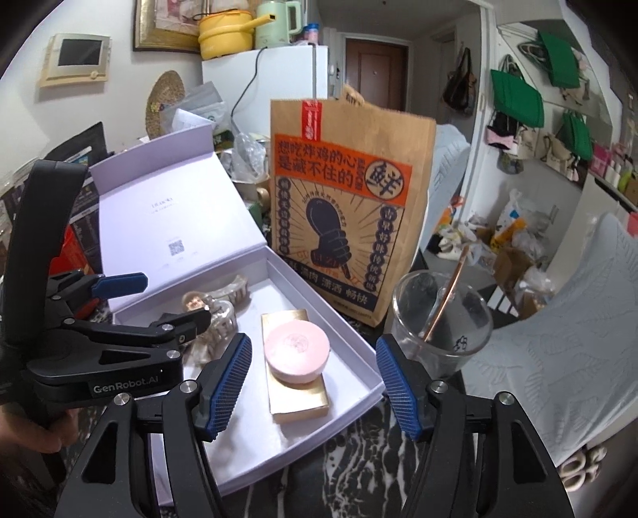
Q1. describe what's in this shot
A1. A black gripper reaches over a dark marbled table with an open pale purple box holding a pink round item and a gold case, next to a printed brown paper bag and a clear cup, in a cluttered home.

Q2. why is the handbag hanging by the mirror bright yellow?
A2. It isn't yellow, the handbag hanging there is green.

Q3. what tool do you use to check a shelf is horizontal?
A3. A spirit level

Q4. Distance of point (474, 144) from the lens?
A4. 130.6 centimetres.

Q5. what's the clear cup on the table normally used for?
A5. Holding drinks

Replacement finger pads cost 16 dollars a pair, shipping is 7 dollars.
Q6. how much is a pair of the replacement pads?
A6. A pair of replacement finger pads costs 16 dollars.

